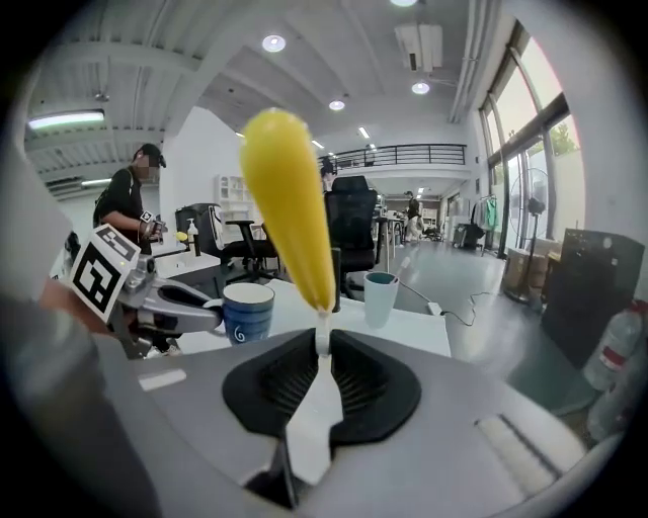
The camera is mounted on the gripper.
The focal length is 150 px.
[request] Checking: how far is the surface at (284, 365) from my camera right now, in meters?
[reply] 0.07
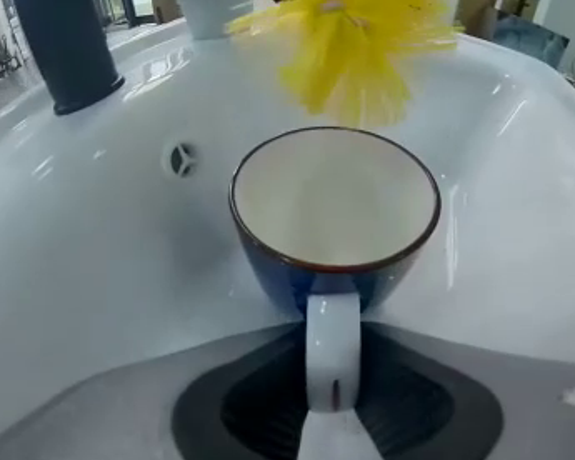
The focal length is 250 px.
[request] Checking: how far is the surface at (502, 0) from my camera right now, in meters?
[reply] 0.92
